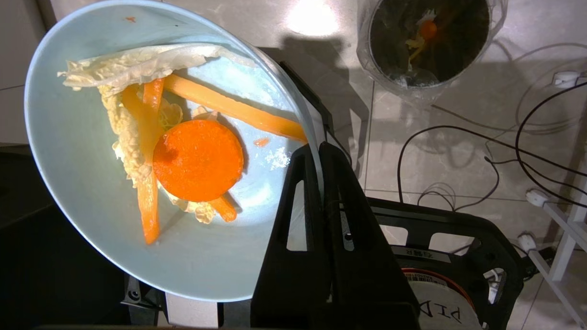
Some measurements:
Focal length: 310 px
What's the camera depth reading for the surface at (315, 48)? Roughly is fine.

88 cm

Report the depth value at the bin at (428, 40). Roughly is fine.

71 cm

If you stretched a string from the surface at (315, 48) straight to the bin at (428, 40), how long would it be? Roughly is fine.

30 cm

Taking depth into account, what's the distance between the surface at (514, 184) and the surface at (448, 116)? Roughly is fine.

31 cm

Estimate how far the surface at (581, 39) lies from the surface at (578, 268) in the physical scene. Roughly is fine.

74 cm

